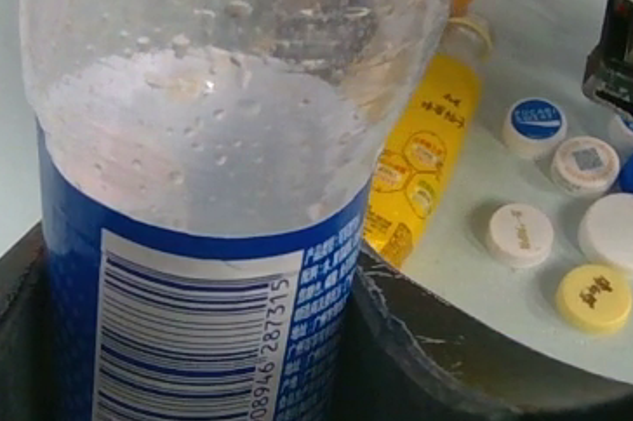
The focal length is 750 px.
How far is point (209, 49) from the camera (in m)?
0.072
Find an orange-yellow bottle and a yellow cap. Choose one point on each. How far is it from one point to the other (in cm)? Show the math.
Orange-yellow bottle: pixel (426, 140), depth ≈ 35.5 cm
Yellow cap: pixel (595, 296), depth ≈ 33.2 cm
Gap in the image plane ≈ 9.8 cm
Depth gap = 35.5 - 33.2 = 2.3 cm
Total distance = √(gap in the image plane² + depth gap²) = √(9.8² + 2.3²) = 10.1 cm
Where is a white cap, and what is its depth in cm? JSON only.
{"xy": [625, 235], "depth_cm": 34.3}
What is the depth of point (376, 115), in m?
0.081
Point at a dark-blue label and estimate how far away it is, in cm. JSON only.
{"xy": [195, 317], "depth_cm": 8.2}
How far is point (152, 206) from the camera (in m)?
0.076
